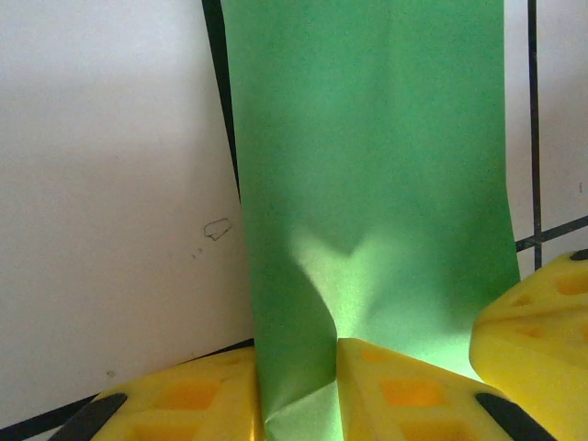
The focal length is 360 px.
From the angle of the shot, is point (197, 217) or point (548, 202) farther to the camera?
point (548, 202)

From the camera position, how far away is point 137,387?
0.217 ft

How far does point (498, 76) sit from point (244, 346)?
0.349ft

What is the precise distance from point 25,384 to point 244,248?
0.051m

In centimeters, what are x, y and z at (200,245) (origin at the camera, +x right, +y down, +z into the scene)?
(-2.0, 0.5, 8.1)

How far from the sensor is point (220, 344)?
8.6 cm

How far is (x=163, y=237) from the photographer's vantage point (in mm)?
77

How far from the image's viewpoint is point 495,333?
0.092 metres

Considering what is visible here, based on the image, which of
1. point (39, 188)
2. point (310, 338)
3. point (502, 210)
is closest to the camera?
point (39, 188)

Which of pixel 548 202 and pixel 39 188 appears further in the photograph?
pixel 548 202

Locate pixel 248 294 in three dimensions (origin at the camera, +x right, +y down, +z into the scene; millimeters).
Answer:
(-10, 17, 87)

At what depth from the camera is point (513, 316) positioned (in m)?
0.094

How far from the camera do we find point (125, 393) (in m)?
0.064

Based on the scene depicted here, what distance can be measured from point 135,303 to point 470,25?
0.372ft

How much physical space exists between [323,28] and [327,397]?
0.297ft

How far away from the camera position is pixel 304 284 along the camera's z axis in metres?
0.088

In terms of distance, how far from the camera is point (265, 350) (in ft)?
0.276

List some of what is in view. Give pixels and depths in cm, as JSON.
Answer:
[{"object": "paper", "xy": [367, 138], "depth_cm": 9.0}]
